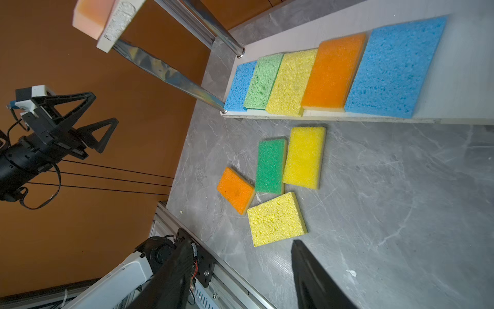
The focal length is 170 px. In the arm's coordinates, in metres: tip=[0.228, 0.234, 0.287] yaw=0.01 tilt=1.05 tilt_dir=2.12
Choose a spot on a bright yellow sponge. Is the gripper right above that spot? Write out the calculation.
Bright yellow sponge: pixel (304, 157)
Going straight down, the gripper lands at: (350, 230)
Gap right in the image ~ -0.051 m
Gap up in the image ~ 0.127 m
Image right, in the arm's axes = (cos(yaw), sin(yaw)) = (cos(0.01), sin(0.01)) = (1.000, 0.010)
Image up, in the arm's axes = (-sin(yaw), cos(yaw)) = (-0.010, 1.000)
Move = gap right * image right + gap up * image up = -0.051 * (1.000, 0.010) + 0.127 * (-0.010, 1.000) = (-0.052, 0.126) m
New position = tip + move = (0.228, 0.234) + (-0.052, 0.126) = (0.176, 0.360) m
Distance to move = sqrt((-0.052)**2 + 0.126**2) = 0.136 m
Lined up (within 0.02 m)? 0.136 >= 0.02, so no
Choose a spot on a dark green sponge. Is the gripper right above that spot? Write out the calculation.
Dark green sponge: pixel (271, 157)
Going straight down, the gripper lands at: (350, 230)
Gap right in the image ~ -0.126 m
Gap up in the image ~ 0.144 m
Image right, in the arm's axes = (cos(yaw), sin(yaw)) = (cos(0.01), sin(0.01)) = (1.000, 0.010)
Image up, in the arm's axes = (-sin(yaw), cos(yaw)) = (-0.010, 1.000)
Move = gap right * image right + gap up * image up = -0.126 * (1.000, 0.010) + 0.144 * (-0.010, 1.000) = (-0.127, 0.143) m
New position = tip + move = (0.228, 0.234) + (-0.127, 0.143) = (0.101, 0.377) m
Distance to move = sqrt((-0.127)**2 + 0.143**2) = 0.191 m
Lined up (within 0.02 m)? 0.191 >= 0.02, so no
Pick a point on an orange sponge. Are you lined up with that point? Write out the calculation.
Orange sponge: pixel (335, 67)
Going straight down, the gripper lands at: (350, 230)
Gap right in the image ~ 0.045 m (as if seen from straight overhead; perspective puts the point's pixel left of the landing spot)
Gap up in the image ~ 0.232 m
Image right, in the arm's axes = (cos(yaw), sin(yaw)) = (cos(0.01), sin(0.01)) = (1.000, 0.010)
Image up, in the arm's axes = (-sin(yaw), cos(yaw)) = (-0.010, 1.000)
Move = gap right * image right + gap up * image up = 0.045 * (1.000, 0.010) + 0.232 * (-0.010, 1.000) = (0.043, 0.232) m
New position = tip + move = (0.228, 0.234) + (0.043, 0.232) = (0.271, 0.466) m
Distance to move = sqrt(0.043**2 + 0.232**2) = 0.236 m
Lined up (within 0.02 m)? 0.236 >= 0.02, so no
